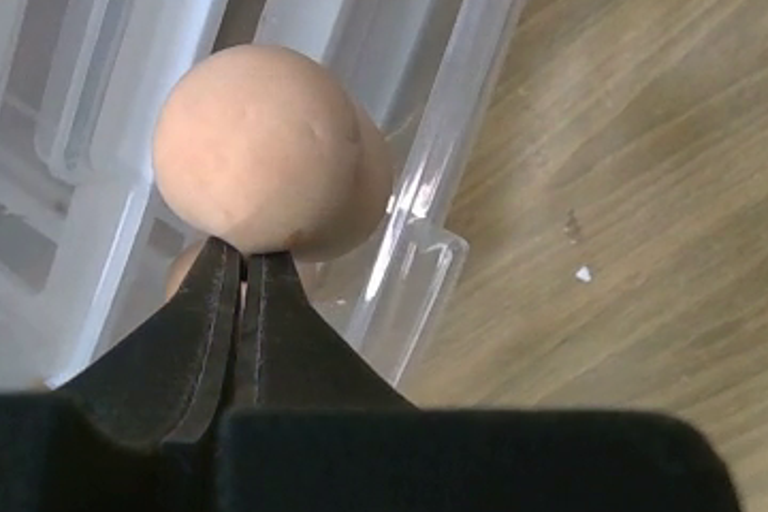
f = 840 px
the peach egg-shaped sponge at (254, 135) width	3.5 cm
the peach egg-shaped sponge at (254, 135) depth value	13.1 cm
